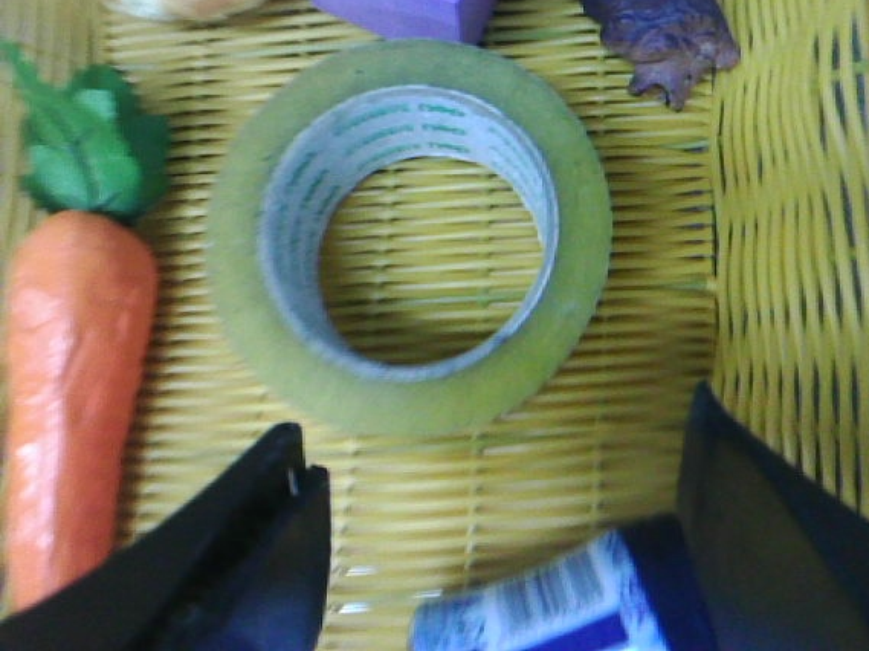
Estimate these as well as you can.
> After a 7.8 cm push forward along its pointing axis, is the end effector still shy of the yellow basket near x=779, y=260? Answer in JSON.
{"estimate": true}
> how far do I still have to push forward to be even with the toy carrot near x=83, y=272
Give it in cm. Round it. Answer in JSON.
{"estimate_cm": 11}
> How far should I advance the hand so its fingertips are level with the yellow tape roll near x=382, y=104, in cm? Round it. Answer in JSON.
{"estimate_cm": 12}
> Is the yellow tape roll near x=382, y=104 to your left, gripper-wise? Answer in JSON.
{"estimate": true}
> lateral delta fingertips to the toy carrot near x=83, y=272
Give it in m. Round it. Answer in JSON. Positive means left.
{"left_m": 0.12}
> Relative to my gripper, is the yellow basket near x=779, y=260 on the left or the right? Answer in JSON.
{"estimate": "right"}
